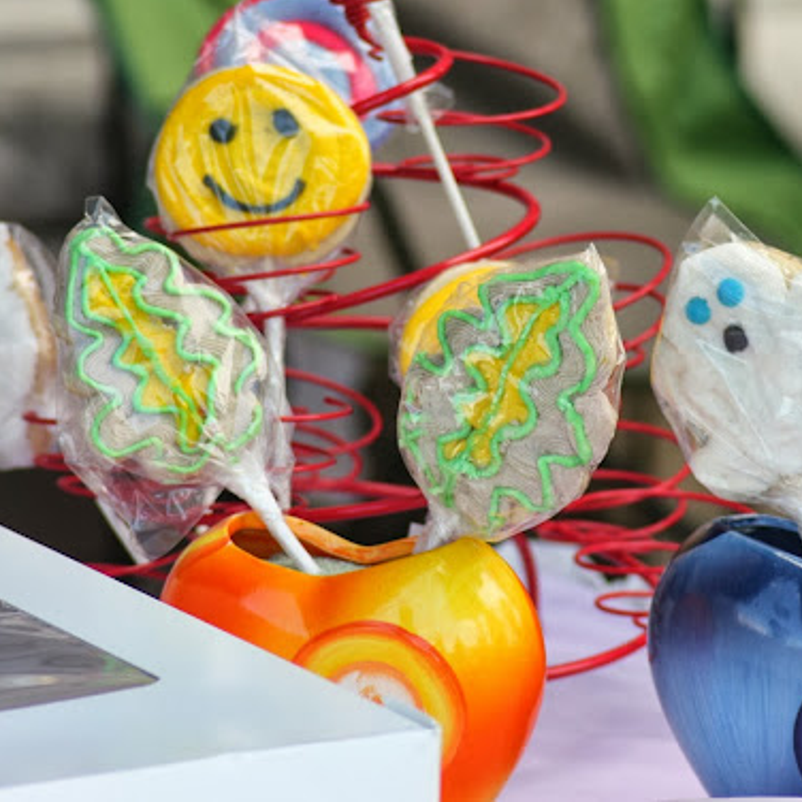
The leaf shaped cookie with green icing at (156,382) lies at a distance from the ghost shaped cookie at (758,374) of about 6.8 inches.
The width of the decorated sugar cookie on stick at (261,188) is 2.6 inches.
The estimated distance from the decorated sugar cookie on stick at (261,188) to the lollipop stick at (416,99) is 4.7 inches.
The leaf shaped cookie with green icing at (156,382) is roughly 2.4 inches across.
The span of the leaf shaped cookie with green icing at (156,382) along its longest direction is 3.7 inches.
